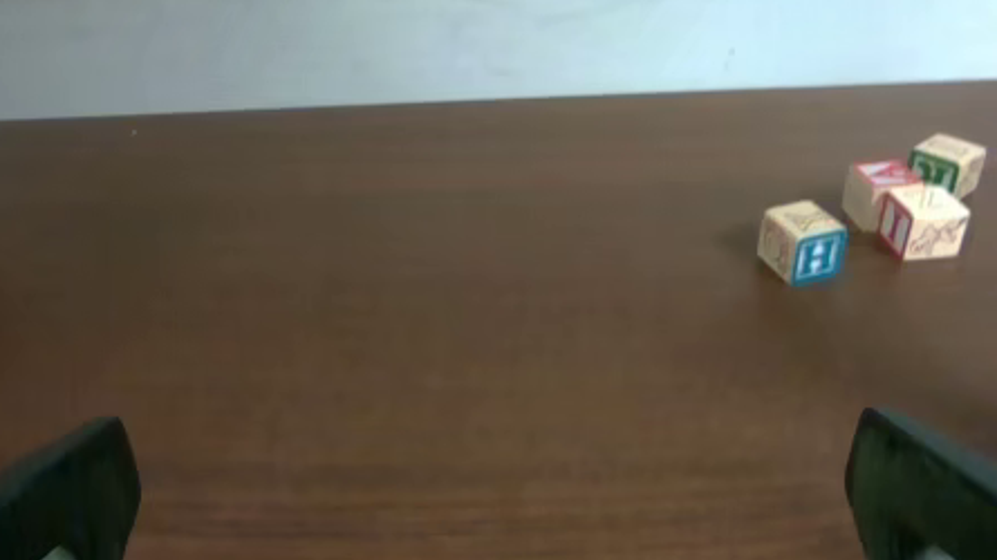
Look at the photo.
<question>With respect to the gripper, is the green-printed block at column 944, row 169 located on the left or on the right? Reply in plain English.</question>
<answer>From what I can see, right.</answer>
<question>whats the distance to the blue-faced block at column 807, row 249 from the gripper fingers
Reply in plain English.</question>
<answer>The fingertips are 32.2 cm from the blue-faced block at column 807, row 249.</answer>
<question>With 20 cm more along my pointing direction, would I still be short of the green-printed block at column 944, row 169? Write 1 for yes and 0 for no.</question>
<answer>1</answer>
